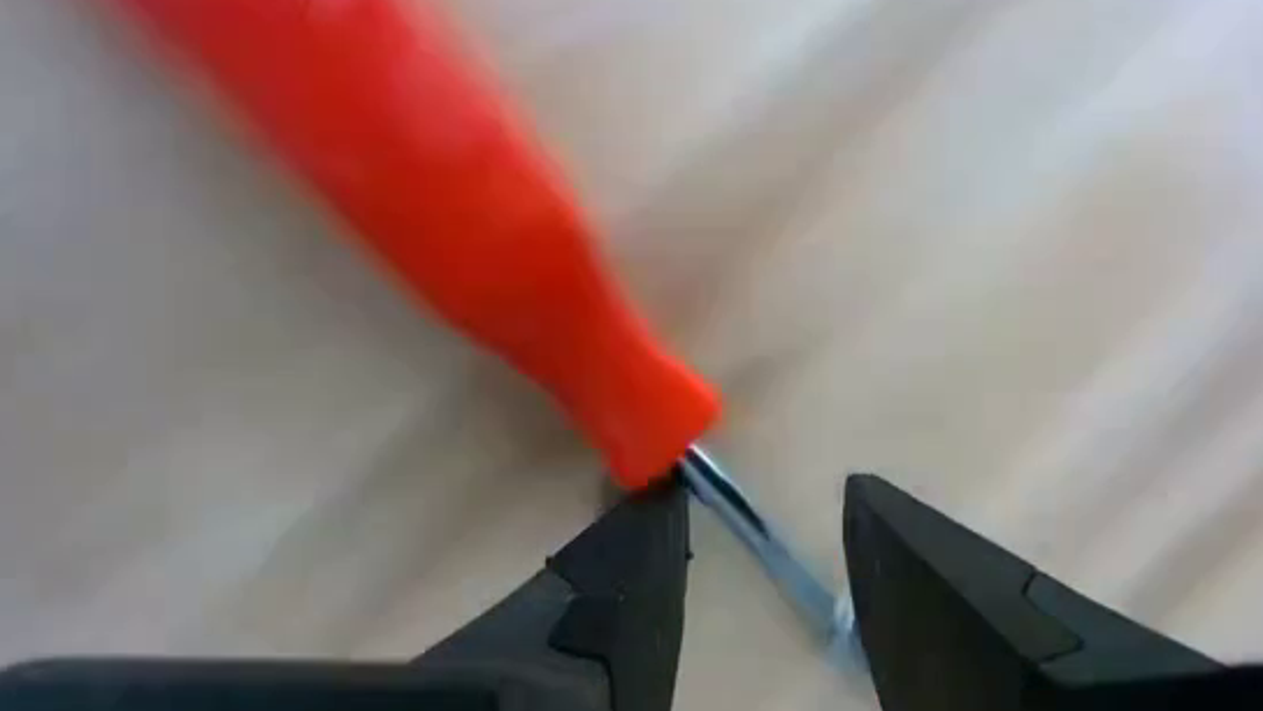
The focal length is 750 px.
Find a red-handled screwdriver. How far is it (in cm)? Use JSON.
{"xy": [444, 203], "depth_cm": 7.5}
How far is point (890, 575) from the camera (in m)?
0.084
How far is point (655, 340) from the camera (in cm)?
9.4
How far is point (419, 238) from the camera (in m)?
0.076
